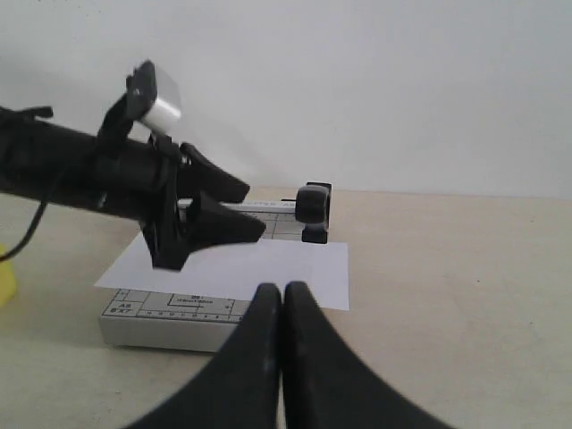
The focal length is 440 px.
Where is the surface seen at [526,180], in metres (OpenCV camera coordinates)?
(0.355, -0.022, 0.651)

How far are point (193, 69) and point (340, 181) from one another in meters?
0.28

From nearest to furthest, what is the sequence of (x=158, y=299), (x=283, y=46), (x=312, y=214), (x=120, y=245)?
(x=312, y=214) → (x=158, y=299) → (x=120, y=245) → (x=283, y=46)

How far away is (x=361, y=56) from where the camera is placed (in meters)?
0.60

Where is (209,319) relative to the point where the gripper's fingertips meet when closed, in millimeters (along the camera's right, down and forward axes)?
(-64, 75, 262)

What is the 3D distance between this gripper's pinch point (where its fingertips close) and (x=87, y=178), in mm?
223

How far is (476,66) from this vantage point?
23.10 inches

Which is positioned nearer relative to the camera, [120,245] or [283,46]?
[120,245]

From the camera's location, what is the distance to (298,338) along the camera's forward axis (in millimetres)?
88

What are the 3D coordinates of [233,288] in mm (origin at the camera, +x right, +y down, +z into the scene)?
(-49, 89, 420)

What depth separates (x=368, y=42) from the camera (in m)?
0.59

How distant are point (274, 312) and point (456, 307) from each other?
1.317 ft

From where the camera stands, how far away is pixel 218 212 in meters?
0.33

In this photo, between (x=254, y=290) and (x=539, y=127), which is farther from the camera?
(x=539, y=127)

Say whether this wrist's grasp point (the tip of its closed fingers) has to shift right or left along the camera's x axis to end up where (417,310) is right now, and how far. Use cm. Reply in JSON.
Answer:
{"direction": "right", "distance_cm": 13.4}

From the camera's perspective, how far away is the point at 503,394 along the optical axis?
355mm

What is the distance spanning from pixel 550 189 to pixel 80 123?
0.72 metres

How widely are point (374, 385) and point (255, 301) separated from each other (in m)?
0.04

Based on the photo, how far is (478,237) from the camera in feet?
1.86

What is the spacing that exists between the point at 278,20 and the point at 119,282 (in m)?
0.39

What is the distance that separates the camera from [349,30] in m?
0.59

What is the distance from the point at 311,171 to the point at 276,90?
13.6 centimetres

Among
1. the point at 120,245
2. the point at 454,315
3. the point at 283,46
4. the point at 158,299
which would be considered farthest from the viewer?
the point at 283,46

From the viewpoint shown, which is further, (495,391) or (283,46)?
(283,46)

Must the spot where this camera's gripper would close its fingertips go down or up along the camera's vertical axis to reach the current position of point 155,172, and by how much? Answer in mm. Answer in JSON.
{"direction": "up", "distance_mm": 48}

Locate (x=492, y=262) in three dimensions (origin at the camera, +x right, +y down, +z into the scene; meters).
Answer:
(0.242, 0.078, 0.517)

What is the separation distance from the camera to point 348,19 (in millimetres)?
580
